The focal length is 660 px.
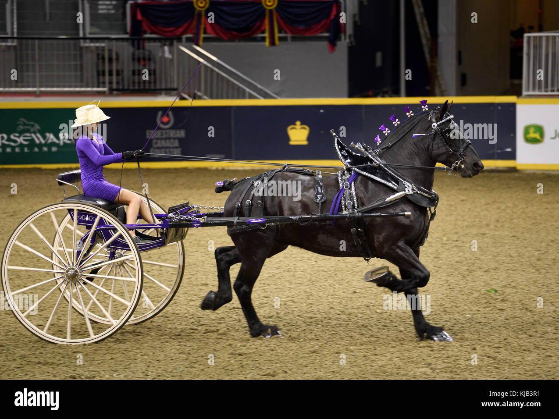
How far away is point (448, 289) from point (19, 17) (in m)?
17.5

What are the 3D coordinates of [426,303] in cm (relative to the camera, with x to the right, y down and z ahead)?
(157, 100, 705)

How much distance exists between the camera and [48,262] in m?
8.72

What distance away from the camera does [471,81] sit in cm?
2313

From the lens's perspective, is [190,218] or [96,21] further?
[96,21]

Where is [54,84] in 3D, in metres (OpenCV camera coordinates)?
(-5.95, -3.30, 17.47)

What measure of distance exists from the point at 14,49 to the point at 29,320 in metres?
14.0

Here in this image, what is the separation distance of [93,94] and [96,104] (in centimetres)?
1146

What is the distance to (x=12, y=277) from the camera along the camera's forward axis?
26.2ft

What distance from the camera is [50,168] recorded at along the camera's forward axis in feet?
53.1

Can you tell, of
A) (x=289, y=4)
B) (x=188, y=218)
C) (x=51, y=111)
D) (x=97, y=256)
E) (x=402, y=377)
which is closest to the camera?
(x=402, y=377)

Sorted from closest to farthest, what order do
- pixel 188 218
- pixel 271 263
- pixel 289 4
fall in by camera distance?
pixel 188 218
pixel 271 263
pixel 289 4

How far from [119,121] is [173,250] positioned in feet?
25.0

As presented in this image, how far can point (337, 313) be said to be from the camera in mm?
6795

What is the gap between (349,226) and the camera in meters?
5.85

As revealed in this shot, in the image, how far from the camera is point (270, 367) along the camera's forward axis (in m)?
5.33

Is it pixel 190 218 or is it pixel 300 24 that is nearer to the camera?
pixel 190 218

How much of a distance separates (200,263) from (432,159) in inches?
155

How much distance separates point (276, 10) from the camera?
19625 millimetres

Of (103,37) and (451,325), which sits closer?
(451,325)

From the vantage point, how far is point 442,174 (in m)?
16.1

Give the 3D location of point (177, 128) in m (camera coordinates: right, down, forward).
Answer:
(-2.47, -1.98, 16.07)

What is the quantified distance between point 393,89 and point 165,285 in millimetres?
19207
